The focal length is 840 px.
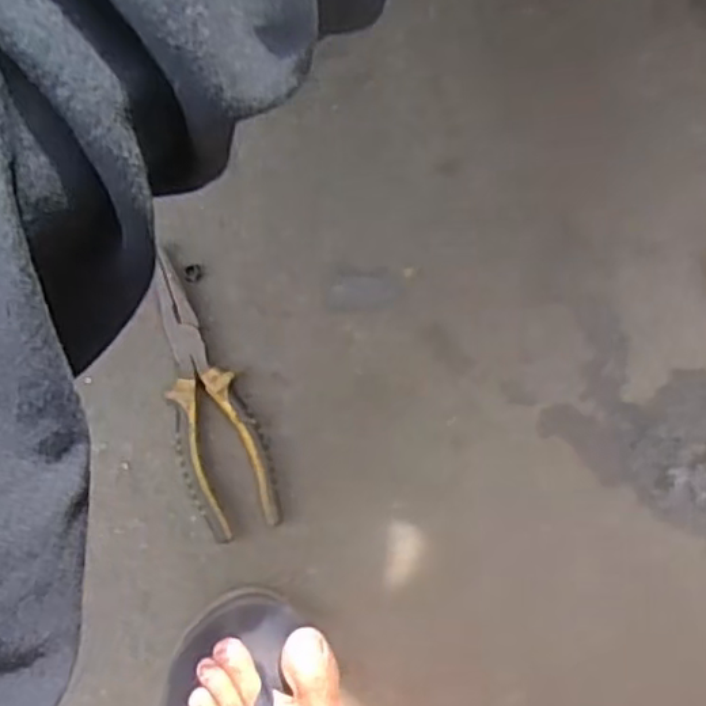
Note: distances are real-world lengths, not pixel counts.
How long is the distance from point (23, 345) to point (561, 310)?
1.396 feet

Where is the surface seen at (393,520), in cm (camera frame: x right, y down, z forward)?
(2.5, 10.7, 52.7)

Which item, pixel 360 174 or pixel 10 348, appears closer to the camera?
pixel 10 348

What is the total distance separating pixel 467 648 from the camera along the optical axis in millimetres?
519

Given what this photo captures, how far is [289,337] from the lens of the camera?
1.754ft

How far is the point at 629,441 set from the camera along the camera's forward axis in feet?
1.753

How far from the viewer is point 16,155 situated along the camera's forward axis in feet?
0.486

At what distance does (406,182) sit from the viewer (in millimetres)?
548

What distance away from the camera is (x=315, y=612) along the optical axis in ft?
1.717

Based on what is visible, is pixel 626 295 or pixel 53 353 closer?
pixel 53 353

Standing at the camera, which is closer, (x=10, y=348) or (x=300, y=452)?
(x=10, y=348)

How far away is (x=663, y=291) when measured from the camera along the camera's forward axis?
1.787 feet

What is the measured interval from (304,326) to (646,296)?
0.220 meters

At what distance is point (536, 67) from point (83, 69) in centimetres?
44.8

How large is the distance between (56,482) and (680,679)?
47.0 cm

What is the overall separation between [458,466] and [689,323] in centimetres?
17.6

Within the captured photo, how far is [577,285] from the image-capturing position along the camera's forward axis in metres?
0.537

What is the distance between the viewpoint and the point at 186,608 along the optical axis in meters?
0.518

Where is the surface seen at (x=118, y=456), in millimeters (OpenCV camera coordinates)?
(-154, 68, 541)

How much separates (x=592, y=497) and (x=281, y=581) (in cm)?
20.4

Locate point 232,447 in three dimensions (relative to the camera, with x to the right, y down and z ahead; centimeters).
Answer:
(-7.7, 6.1, 53.2)
